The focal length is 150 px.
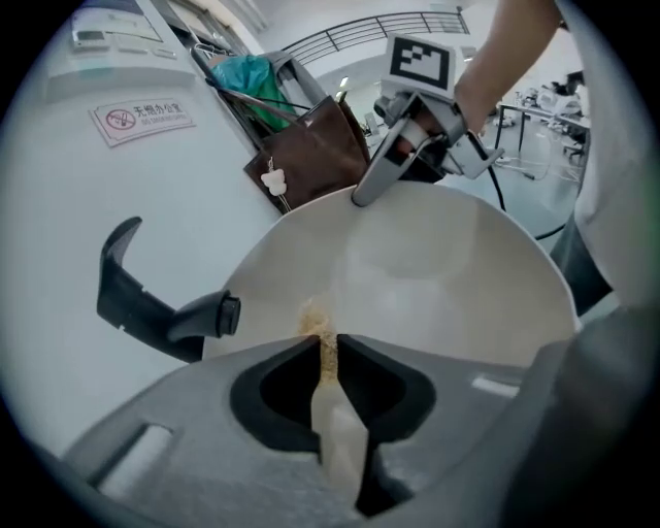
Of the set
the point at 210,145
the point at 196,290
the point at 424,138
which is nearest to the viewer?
the point at 424,138

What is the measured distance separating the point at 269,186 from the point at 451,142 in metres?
0.435

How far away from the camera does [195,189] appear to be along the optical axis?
239mm

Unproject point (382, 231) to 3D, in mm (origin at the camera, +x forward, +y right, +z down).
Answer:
(186, 64, -35)

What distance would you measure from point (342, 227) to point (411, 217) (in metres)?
0.085

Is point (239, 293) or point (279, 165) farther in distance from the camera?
point (279, 165)

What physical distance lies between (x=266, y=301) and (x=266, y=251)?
0.059m

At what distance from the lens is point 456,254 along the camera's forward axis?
15.1 centimetres

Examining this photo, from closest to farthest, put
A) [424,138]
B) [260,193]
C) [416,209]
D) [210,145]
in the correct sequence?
[424,138] < [416,209] < [210,145] < [260,193]

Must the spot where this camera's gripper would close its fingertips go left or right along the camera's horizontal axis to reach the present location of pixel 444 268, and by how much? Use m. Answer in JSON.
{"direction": "right", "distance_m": 0.128}

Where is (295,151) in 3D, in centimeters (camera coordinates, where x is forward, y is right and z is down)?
(38.5, -10.1, -31.1)

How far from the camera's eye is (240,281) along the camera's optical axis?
0.509ft

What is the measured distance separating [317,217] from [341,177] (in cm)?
29.2

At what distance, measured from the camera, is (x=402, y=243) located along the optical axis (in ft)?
0.596

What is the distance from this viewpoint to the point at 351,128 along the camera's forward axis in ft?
1.090

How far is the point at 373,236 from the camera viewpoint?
0.625 ft

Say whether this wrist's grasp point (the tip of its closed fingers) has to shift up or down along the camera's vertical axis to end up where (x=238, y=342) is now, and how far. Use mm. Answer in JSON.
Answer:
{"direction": "down", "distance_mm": 30}

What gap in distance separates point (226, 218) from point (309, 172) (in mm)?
260

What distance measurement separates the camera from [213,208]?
10.85 inches

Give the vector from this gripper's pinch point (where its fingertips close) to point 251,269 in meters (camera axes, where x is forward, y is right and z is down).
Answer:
(0.054, -0.098, -0.042)

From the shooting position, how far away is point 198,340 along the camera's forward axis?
10.1 cm

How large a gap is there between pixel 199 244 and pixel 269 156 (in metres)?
0.350

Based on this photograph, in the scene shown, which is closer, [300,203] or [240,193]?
[240,193]

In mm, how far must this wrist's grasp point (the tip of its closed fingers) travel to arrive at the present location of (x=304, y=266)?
107

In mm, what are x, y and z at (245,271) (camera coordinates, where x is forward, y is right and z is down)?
(160, -94, 13)

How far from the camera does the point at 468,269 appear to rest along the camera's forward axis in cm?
14.2

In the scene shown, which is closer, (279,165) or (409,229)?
(409,229)
